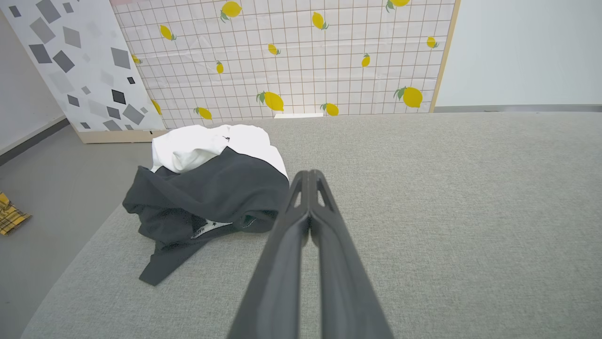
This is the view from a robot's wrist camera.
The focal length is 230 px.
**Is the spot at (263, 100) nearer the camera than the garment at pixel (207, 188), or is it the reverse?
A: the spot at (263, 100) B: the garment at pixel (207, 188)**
B

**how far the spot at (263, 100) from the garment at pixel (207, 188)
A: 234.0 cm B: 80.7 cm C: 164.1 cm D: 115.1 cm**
B

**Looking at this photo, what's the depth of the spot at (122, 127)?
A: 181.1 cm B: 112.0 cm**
B

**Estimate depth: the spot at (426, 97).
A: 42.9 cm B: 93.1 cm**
B

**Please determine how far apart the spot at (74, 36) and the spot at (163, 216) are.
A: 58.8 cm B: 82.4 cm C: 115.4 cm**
C

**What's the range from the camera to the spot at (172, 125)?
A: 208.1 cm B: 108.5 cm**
B

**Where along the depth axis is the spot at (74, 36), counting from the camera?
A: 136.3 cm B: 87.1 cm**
B

